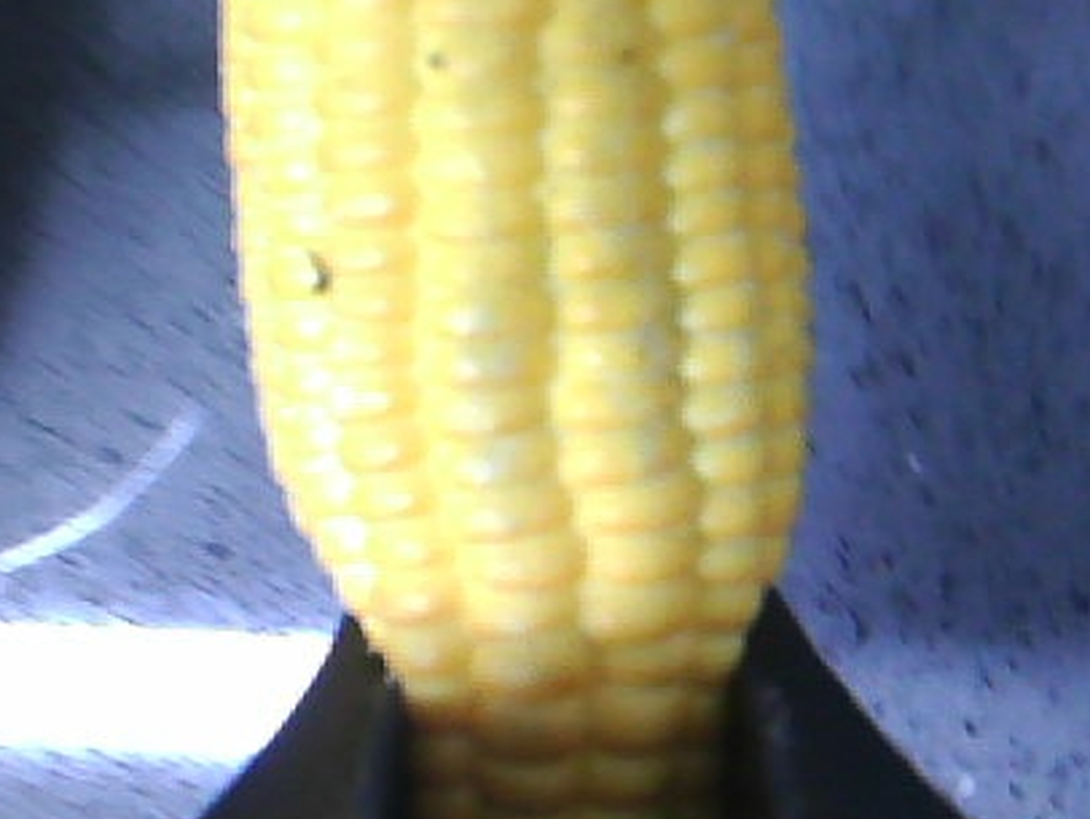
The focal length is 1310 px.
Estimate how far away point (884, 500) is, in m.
0.221
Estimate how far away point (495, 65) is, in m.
0.089
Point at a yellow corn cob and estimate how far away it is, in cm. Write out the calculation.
Pixel: (519, 216)
Edges: (254, 355), (803, 318)
Size in the image = sqrt((803 - 254)**2 + (355 - 318)**2) = 550 px
True size ~ 4.1 cm
Distance = focal length * true size / size in the image = 1310 * 4.1 / 550 = 9.8 cm
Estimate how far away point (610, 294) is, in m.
0.090
